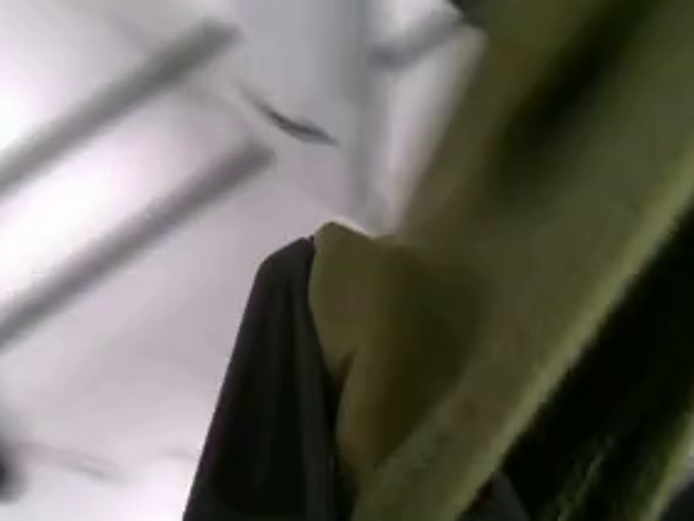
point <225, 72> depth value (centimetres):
90
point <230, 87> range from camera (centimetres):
90
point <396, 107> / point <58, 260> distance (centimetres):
40
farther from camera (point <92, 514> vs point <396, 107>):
point <396, 107>
